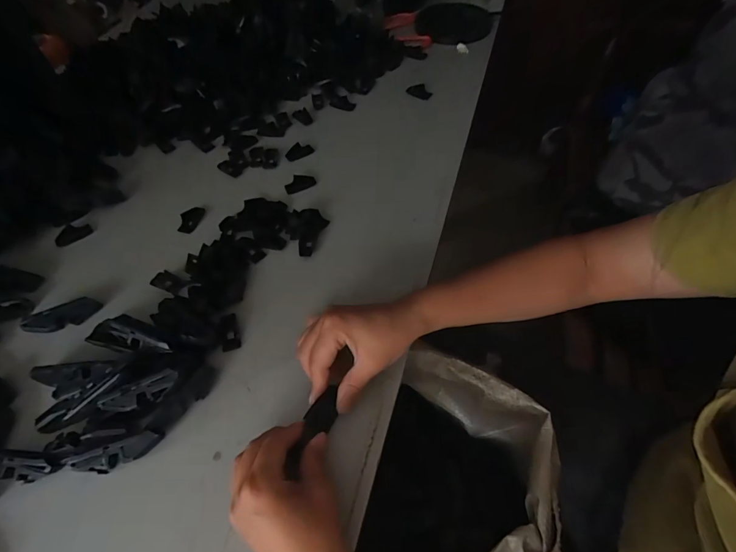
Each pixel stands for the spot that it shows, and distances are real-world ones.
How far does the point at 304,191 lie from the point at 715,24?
2.803 feet

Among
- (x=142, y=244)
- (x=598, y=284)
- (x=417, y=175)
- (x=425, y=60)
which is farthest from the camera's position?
(x=425, y=60)

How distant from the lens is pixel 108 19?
1884 millimetres

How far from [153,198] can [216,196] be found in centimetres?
8.6

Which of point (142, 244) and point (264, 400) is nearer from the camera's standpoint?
point (264, 400)

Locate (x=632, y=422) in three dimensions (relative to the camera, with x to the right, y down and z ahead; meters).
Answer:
(0.297, 0.164, 0.440)

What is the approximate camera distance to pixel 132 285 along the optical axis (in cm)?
45.2

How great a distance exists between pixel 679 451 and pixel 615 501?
8.4cm

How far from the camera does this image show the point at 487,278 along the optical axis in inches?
14.53

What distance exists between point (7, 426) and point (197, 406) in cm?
17.3

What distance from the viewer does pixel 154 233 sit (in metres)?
0.505

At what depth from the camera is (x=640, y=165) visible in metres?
0.717

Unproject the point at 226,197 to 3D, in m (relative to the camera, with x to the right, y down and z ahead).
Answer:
(-0.191, -0.106, 0.531)

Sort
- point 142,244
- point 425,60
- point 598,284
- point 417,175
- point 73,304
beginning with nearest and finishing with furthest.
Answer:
point 598,284, point 73,304, point 142,244, point 417,175, point 425,60

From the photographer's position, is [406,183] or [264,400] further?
[406,183]

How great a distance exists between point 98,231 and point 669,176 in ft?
3.011

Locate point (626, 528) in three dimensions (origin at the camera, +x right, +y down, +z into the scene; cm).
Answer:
(24.8, 24.2, 37.7)

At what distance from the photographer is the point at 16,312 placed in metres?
0.436

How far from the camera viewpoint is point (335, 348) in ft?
1.108

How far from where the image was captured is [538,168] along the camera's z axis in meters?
1.202

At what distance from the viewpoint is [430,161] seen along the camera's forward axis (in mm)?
565

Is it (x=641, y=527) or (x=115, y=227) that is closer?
(x=641, y=527)

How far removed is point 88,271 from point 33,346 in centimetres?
9.8
